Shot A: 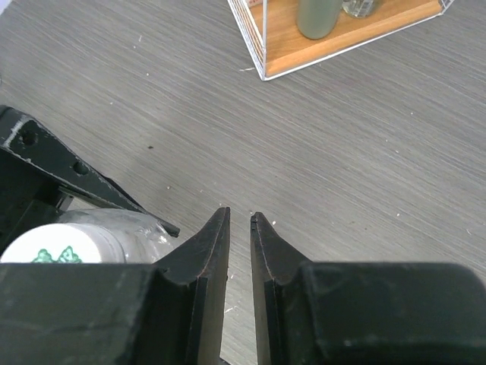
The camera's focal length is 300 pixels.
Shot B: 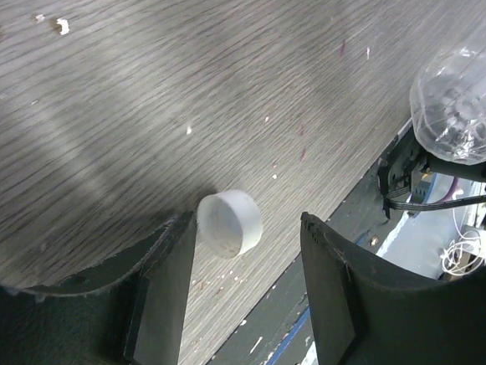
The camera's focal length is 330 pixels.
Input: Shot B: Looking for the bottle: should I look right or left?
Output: Right.
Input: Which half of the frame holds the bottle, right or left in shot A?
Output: Right.
